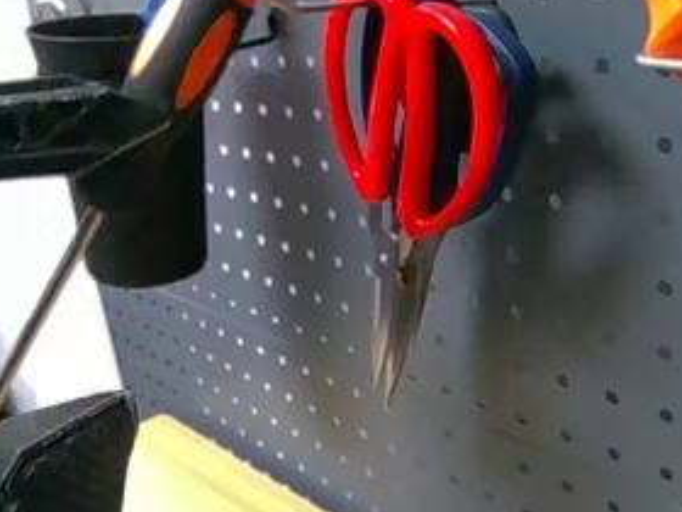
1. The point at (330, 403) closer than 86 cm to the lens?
yep
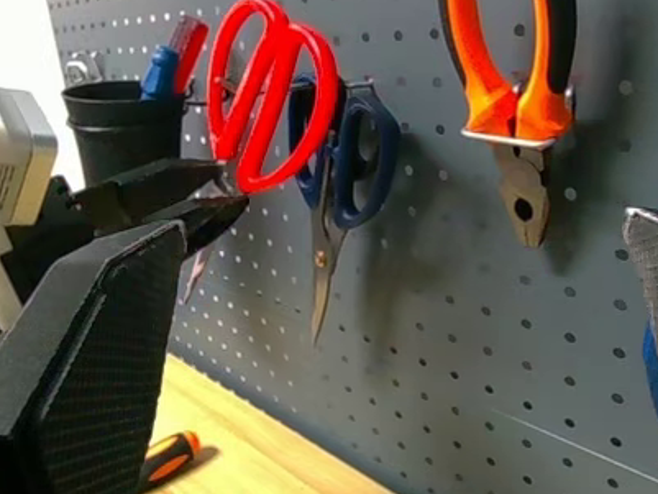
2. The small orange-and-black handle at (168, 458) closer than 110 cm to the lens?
yep
